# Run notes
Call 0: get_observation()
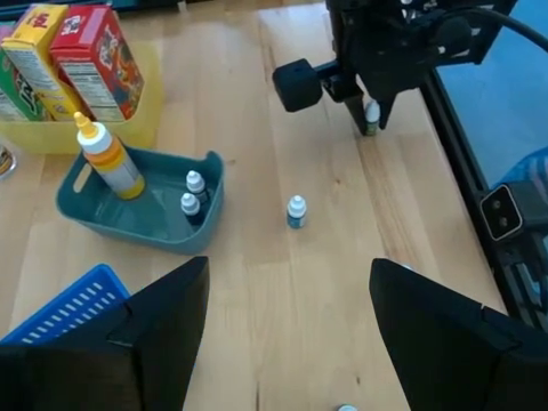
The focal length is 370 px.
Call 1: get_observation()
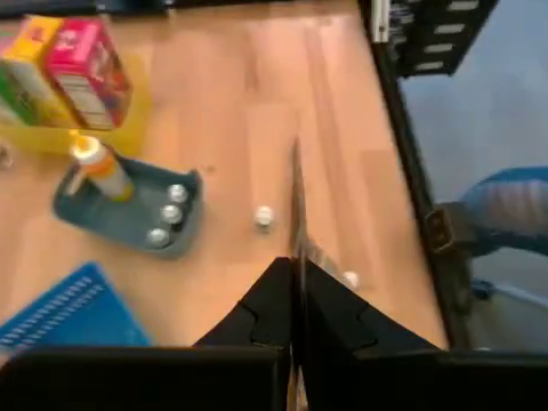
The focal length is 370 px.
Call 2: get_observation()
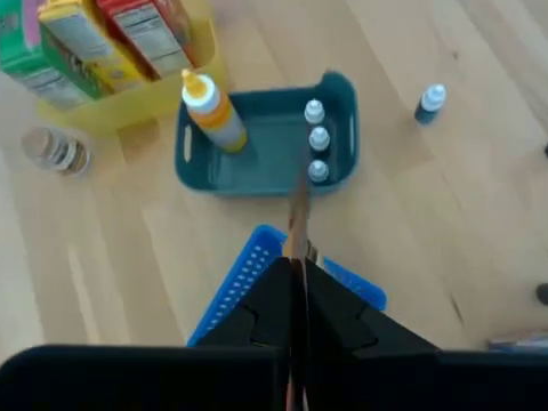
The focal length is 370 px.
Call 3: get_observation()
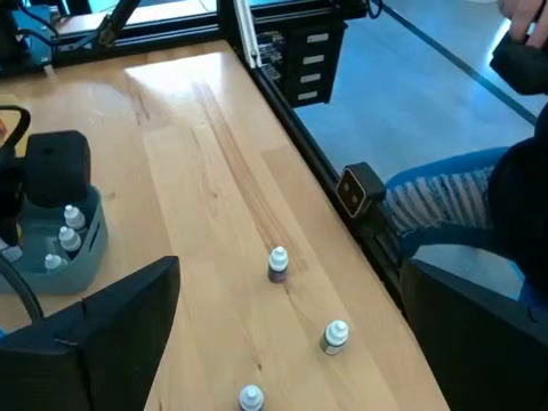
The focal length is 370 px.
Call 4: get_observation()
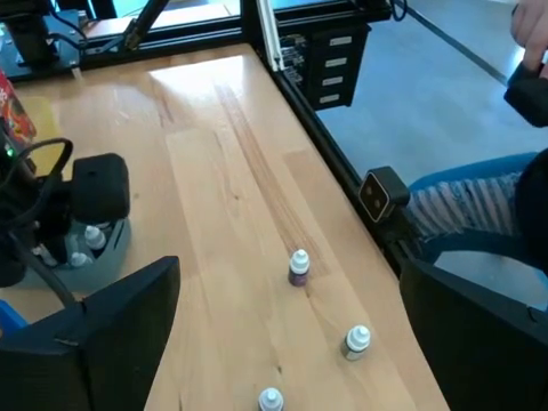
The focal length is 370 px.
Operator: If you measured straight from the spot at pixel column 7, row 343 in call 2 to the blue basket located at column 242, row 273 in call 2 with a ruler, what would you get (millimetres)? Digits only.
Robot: 275
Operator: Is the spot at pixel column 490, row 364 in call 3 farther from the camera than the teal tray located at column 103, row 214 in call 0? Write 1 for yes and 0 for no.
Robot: 0
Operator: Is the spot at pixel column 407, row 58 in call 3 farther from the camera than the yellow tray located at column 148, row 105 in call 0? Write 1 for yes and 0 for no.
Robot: 1
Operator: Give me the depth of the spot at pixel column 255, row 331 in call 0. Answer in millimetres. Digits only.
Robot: 339
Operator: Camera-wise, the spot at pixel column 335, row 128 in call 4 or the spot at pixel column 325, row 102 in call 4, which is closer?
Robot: spot at pixel column 325, row 102 in call 4
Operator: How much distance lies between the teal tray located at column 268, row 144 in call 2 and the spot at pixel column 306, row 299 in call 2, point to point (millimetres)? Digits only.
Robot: 299
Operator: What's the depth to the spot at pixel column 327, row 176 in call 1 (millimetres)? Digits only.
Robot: 469
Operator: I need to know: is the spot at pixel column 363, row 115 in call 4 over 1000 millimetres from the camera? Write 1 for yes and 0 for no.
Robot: 1
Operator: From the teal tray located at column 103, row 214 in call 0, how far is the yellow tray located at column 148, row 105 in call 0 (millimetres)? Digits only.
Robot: 134
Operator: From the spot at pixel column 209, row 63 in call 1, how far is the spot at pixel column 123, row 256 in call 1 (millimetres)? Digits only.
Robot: 312
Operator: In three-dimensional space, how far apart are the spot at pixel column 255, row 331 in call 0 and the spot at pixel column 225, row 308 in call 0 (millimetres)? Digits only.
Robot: 35
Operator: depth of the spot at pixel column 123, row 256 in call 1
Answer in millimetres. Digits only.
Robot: 421
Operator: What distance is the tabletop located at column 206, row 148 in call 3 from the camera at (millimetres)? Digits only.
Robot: 486
